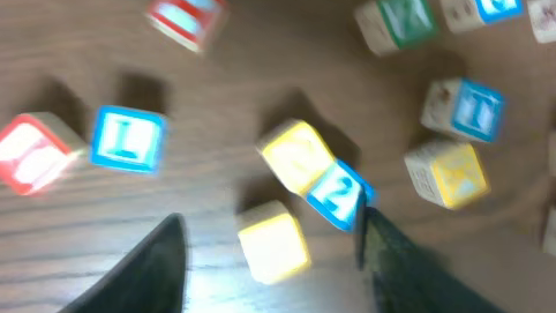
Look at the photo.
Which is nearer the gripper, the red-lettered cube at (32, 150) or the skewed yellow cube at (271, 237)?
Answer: skewed yellow cube
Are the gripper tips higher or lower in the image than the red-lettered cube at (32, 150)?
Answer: lower
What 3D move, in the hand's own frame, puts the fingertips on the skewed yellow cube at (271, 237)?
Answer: right: 0.3 cm, down: 7.6 cm, forward: 8.3 cm
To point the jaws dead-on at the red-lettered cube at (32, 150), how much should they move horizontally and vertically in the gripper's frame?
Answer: left: 11.5 cm, down: 2.3 cm
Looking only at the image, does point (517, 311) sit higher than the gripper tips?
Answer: no
